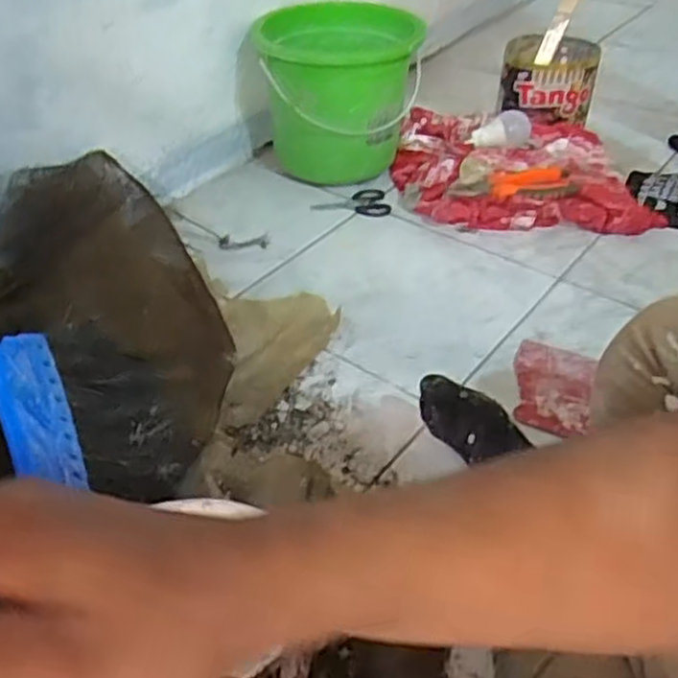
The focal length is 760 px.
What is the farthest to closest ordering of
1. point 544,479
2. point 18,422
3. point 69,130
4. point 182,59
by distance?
point 182,59 → point 69,130 → point 18,422 → point 544,479

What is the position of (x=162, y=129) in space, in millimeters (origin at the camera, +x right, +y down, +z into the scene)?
(-269, -320, 1116)

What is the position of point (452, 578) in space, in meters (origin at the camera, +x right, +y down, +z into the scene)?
(0.040, 0.086, 0.287)

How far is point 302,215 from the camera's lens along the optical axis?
116.6 cm

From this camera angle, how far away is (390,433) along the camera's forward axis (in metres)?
0.800

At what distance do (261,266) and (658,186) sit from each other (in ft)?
2.132

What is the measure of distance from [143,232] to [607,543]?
0.829 meters

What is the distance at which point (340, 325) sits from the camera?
3.058ft

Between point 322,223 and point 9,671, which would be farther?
point 322,223

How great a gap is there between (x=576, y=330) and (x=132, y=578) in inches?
32.18

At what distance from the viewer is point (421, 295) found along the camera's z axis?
3.266ft

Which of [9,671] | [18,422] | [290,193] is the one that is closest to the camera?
[9,671]

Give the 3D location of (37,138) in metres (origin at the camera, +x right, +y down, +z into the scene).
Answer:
(-0.385, -0.256, 0.921)

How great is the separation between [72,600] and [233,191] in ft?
3.494

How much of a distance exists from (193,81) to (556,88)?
61.1cm

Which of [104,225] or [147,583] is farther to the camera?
[104,225]

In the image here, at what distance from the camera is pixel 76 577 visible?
21.7cm

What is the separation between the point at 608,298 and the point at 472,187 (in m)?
0.263

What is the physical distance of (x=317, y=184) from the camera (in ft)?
4.061

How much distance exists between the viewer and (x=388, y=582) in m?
0.273

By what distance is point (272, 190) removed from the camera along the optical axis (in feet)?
4.078

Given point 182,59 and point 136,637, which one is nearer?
point 136,637

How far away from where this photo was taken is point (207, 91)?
116.3 centimetres
